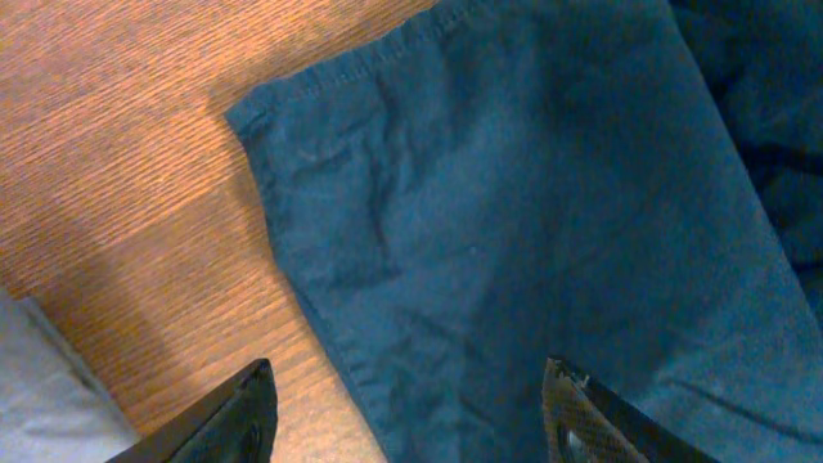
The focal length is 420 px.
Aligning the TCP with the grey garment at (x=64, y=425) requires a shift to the left.
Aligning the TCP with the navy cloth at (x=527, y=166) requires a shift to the right.
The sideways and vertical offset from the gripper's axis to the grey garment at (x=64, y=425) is 13.5 cm to the left and 6.7 cm down.
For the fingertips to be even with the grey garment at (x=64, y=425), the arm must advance 4.1 cm.
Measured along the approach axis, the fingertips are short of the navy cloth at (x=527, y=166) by 11.6 cm.
